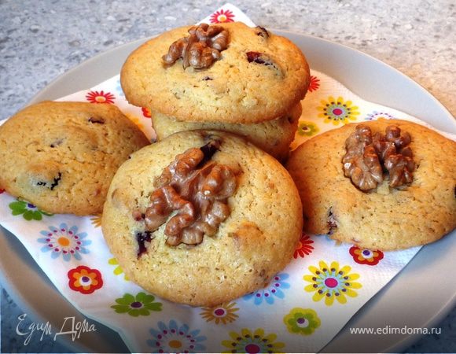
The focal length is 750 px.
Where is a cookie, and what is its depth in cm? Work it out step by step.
Location: (219, 239)
Edges: (103, 220), (301, 215)
Size in pixels = √((301 - 103)² + (220 - 215)²) = 198 px
Actual size ≈ 6.9 cm
Depth = focal length × actual size / size in pixels = 750 × 6.9 / 198 = 26.1 cm
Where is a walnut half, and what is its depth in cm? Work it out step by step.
Location: (191, 196)
Edges: (166, 242), (220, 142)
Size in pixels = √((220 - 166)² + (242 - 142)²) = 114 px
Actual size ≈ 3.9 cm
Depth = focal length × actual size / size in pixels = 750 × 3.9 / 114 = 25.7 cm
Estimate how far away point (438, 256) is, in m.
0.269
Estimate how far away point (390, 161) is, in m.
0.275
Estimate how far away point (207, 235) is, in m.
0.257
